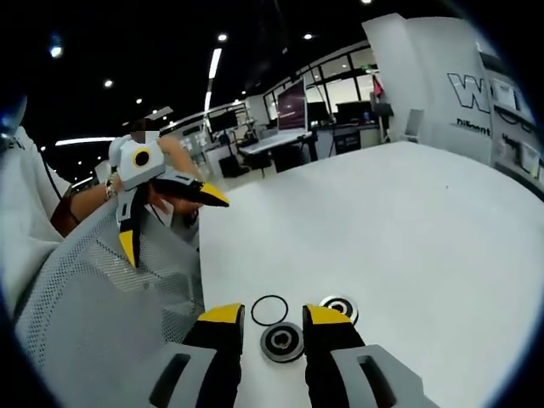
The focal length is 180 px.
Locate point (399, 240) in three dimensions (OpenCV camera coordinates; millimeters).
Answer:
(187, 38, 219)

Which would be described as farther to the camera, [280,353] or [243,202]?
[243,202]

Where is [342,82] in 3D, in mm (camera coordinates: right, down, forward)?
(1255, -2471, 2490)

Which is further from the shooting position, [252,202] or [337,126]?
[337,126]

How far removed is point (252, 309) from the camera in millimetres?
192

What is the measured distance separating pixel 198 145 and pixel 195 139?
0.194 m

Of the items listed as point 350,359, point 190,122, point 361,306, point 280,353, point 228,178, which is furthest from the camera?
point 190,122

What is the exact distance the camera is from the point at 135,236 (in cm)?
17.9

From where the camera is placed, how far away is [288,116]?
2.459ft

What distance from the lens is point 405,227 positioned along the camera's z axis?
237 millimetres

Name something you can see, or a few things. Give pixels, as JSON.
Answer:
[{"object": "ring", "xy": [269, 310]}]

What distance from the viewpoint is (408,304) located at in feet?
0.456

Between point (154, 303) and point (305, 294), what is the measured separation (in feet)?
0.632

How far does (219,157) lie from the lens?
3.155 meters

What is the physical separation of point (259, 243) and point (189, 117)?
198.68 inches

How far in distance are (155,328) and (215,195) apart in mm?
196

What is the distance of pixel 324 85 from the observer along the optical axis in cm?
285.5

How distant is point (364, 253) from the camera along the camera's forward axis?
0.223m
